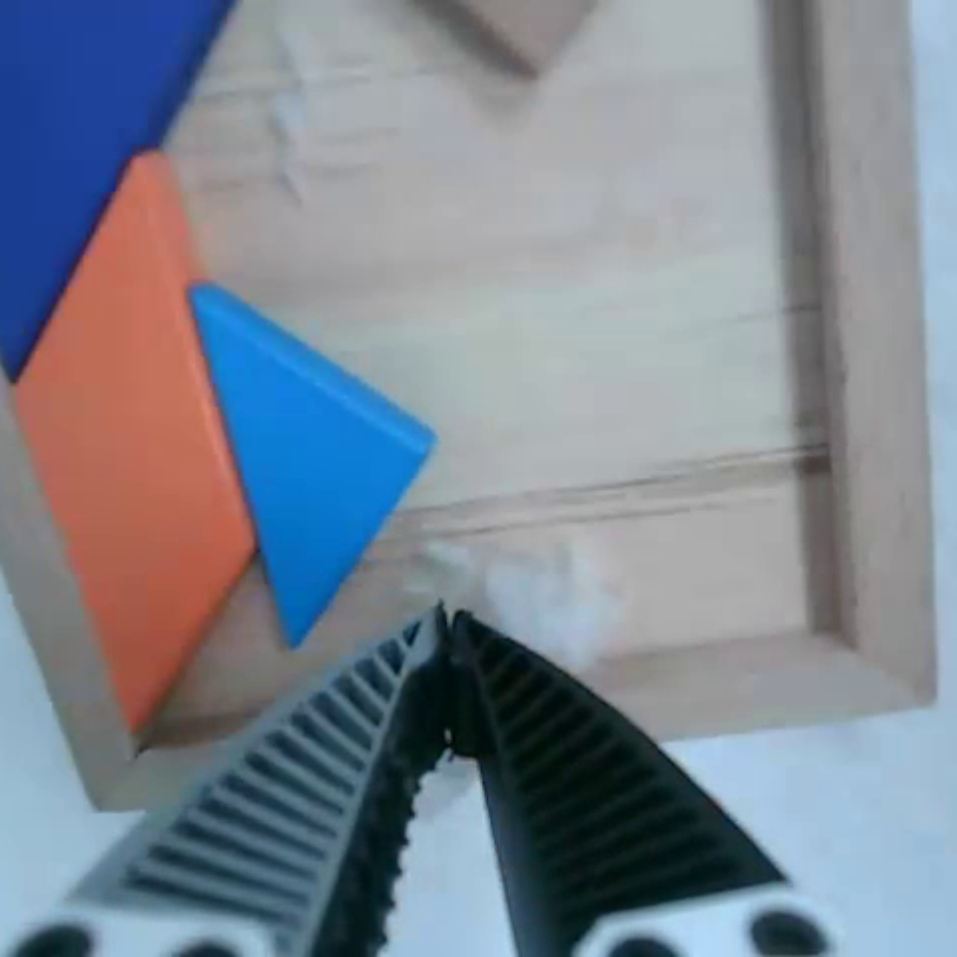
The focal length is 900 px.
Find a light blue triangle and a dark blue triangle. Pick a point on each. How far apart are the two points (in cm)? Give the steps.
Light blue triangle: pixel (310, 449), depth ≈ 11.0 cm
Dark blue triangle: pixel (50, 120), depth ≈ 9.9 cm
Offset across the image ≈ 4.4 cm
Depth offset = 11.0 - 9.9 = 1.1 cm
Total distance = sqrt(offset across the image^2 + depth offset^2) = sqrt(4.4^2 + 1.1^2) = 4.5 cm
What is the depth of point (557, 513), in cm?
12.0
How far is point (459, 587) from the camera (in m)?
0.12
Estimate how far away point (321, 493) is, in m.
0.11
